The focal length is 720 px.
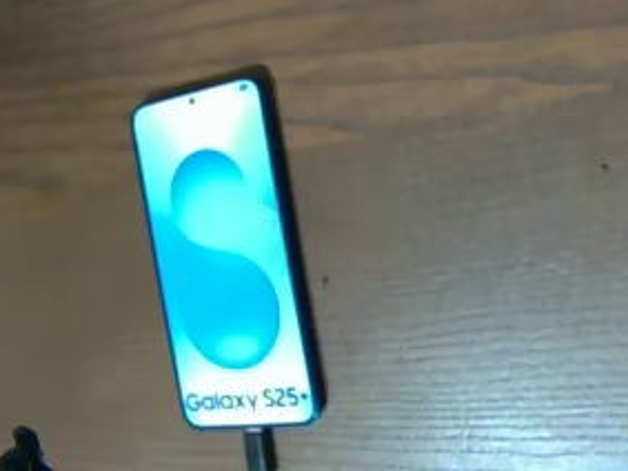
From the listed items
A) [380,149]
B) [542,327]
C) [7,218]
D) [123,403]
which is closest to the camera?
[542,327]

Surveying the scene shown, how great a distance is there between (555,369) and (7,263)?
0.966 feet

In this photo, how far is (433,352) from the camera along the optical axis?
303 mm

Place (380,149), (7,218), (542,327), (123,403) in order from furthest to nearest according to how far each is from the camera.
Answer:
(7,218) > (123,403) > (380,149) > (542,327)

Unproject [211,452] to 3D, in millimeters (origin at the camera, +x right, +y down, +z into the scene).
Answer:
(-48, 106, 360)

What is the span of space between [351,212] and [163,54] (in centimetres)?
12.2

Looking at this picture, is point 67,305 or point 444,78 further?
point 67,305

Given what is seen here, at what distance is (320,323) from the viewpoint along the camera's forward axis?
0.326 m

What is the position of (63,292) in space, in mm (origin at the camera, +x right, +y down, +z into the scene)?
(-130, 30, 394)

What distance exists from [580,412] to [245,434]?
0.510ft

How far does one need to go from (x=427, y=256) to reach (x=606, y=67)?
10.4 centimetres

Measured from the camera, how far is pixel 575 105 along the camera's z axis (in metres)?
0.268

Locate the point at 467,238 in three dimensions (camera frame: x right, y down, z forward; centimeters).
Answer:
(6.4, 0.1, 29.2)

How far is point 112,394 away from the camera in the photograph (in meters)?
0.385

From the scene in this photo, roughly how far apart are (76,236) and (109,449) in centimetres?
11.2

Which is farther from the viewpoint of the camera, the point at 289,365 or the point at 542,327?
the point at 289,365

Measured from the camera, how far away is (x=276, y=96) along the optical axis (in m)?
0.327

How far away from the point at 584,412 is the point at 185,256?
19.1cm

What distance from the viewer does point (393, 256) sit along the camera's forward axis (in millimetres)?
308

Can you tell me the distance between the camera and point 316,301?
0.326 m

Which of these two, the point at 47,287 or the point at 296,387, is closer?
the point at 296,387

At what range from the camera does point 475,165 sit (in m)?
0.288

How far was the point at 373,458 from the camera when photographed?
1.052ft
